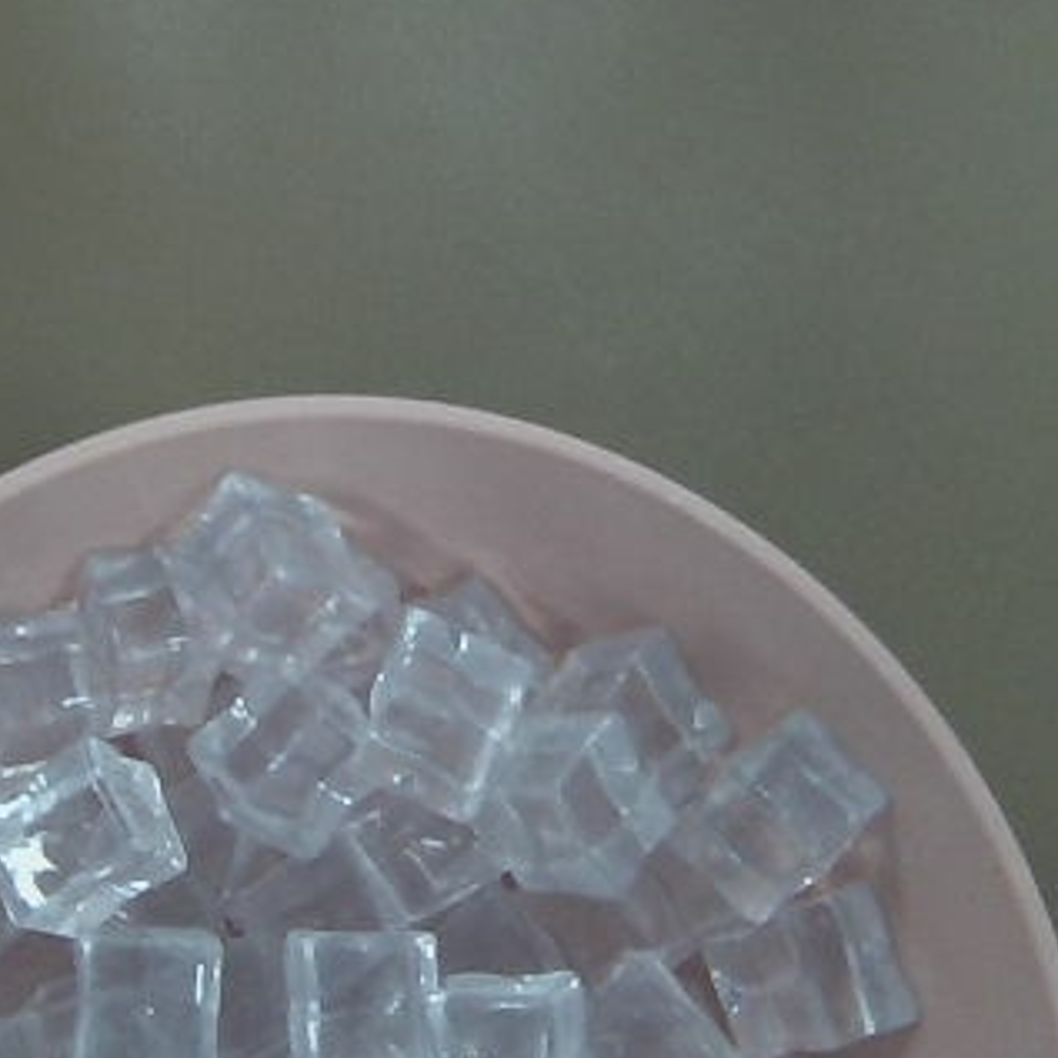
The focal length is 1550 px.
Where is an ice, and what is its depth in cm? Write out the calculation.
Location: (358, 986)
Edges: (288, 1007), (428, 1007)
Span in the image = 428 - 288 = 140 px
Physical span ≈ 2.1 cm
Depth = focal length × physical span / span in the image = 1550 × 2.1 / 140 = 23.2 cm
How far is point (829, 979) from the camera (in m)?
0.245
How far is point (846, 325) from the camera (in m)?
0.364
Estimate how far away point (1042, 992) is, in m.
0.217
